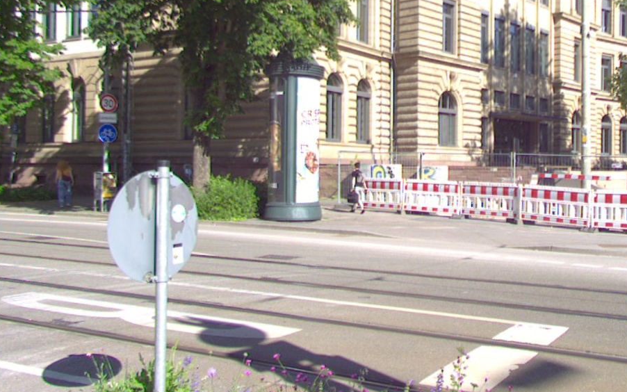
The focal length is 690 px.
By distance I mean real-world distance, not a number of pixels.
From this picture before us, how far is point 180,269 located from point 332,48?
14.2m

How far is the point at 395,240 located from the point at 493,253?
338 centimetres

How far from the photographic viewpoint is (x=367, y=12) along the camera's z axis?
33.6 meters

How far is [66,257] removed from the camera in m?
12.4

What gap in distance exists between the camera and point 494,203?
24.3 m

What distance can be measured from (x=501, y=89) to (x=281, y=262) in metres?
31.3

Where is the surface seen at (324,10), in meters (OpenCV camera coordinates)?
(0.36, -5.36, 20.52)

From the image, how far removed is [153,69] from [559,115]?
25.8m

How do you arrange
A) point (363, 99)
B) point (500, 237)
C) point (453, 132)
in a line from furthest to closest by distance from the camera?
point (453, 132) > point (363, 99) > point (500, 237)

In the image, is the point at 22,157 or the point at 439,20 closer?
the point at 439,20

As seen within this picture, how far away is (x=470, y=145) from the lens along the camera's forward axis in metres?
36.3

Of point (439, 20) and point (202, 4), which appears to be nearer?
point (202, 4)

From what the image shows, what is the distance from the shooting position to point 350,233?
17.0 metres

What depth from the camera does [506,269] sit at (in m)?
10.4

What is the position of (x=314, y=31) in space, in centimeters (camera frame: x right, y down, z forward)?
(6, -446, 1929)

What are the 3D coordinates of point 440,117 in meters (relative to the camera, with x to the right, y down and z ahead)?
(6.57, -3.94, 35.15)

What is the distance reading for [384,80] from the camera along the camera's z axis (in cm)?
3394

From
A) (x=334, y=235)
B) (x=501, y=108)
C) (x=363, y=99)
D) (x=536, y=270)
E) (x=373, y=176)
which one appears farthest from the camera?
(x=501, y=108)

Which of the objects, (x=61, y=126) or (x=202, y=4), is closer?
(x=202, y=4)

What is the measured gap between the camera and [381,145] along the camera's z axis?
3380 centimetres

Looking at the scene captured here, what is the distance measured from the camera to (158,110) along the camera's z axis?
30.5 metres

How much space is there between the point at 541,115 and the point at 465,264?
1363 inches

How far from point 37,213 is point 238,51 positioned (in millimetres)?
9545
